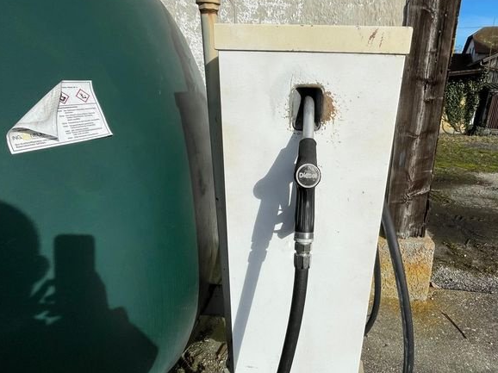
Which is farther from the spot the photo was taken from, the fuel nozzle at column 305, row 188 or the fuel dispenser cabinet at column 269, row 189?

fuel dispenser cabinet

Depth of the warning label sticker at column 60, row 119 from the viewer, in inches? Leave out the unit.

33.5

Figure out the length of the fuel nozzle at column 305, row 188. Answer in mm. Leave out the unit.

386

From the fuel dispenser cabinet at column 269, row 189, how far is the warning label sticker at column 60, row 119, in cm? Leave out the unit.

48.8

